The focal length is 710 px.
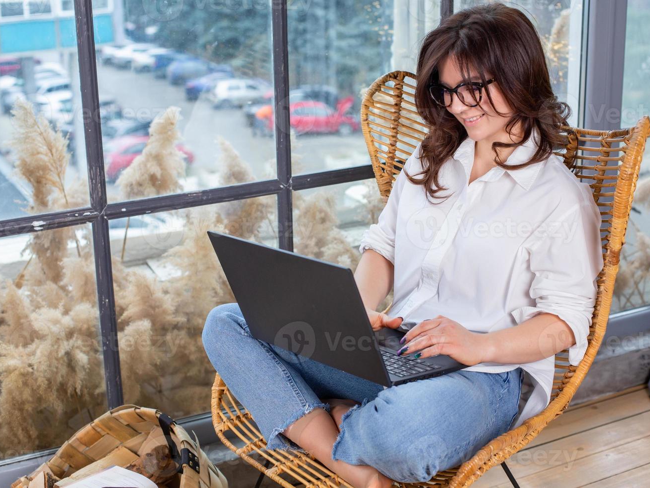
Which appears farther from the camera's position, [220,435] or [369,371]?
[220,435]

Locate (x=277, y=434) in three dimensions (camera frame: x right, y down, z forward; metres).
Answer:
(-0.09, 0.37, 1.37)

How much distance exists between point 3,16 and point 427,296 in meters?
1.10

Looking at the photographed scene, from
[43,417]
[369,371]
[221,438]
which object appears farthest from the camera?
[43,417]

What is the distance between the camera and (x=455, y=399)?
1.28 metres

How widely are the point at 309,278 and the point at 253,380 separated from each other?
0.34 m

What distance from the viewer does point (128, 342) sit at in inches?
70.8

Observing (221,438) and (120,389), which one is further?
(120,389)

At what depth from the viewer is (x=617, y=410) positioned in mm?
2211

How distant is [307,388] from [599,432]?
44.2 inches

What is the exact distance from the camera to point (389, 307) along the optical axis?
5.44ft

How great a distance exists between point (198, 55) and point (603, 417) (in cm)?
159

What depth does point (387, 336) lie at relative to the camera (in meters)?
1.42

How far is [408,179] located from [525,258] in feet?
1.14

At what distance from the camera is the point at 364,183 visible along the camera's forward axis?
2.02 metres

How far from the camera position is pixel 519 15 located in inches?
55.6

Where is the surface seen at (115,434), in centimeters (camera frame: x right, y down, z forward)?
(-47, 42, 158)

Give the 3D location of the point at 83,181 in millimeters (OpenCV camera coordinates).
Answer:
(-564, -146, 1664)

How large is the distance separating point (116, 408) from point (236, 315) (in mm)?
347

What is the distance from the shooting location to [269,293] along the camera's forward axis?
4.24ft

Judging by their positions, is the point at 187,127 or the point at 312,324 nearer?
the point at 312,324

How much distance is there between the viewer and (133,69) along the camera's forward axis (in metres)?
1.67

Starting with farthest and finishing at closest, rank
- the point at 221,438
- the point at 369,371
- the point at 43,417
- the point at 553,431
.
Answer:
the point at 553,431
the point at 43,417
the point at 221,438
the point at 369,371
